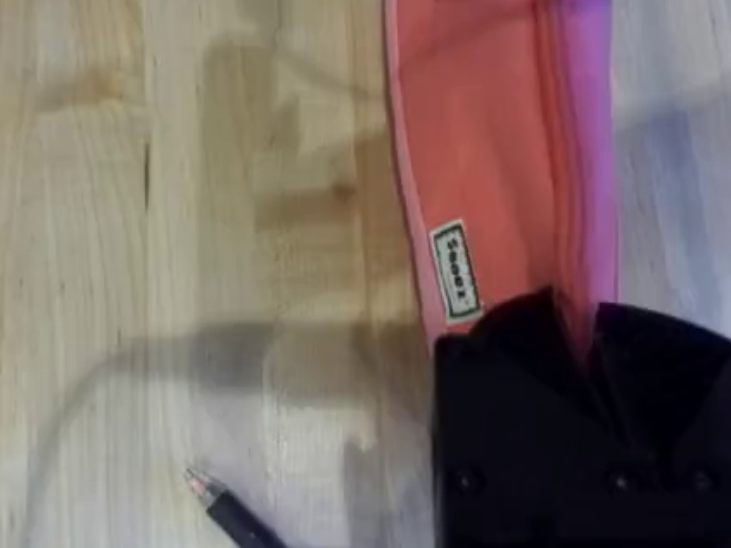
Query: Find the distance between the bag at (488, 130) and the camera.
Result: 21.1 centimeters
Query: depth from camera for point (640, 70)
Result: 29.7 centimeters
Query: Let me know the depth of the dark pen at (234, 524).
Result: 24.6 centimeters
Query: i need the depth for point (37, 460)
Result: 25.9 centimeters
